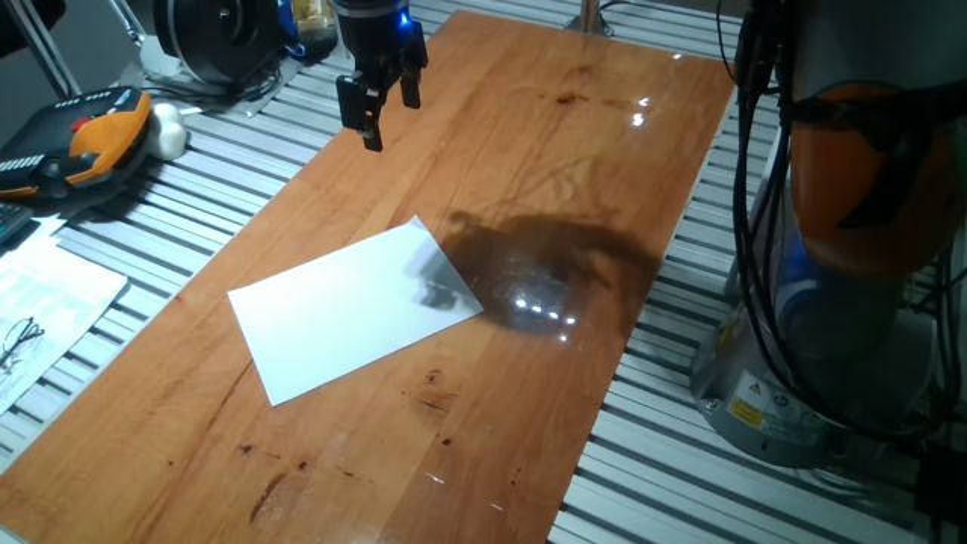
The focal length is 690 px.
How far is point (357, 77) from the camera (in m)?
0.733
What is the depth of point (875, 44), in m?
0.456
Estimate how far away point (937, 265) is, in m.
0.502
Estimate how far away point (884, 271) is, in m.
0.505
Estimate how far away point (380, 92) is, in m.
0.762
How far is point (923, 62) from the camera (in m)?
0.448
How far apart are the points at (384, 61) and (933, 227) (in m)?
0.541
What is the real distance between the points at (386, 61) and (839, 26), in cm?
45.9
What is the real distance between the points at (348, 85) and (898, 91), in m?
0.501
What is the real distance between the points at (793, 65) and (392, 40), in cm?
39.7
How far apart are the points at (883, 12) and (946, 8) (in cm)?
3.6
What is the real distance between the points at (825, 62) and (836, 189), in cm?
8.8
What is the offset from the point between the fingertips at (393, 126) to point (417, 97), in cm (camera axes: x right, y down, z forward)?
2.8, -3.7, 0.9
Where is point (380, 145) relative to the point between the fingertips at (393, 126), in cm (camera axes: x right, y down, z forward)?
-1.1, 3.0, -3.6
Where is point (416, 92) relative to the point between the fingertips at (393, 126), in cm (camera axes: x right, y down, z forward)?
2.7, -4.1, 0.5
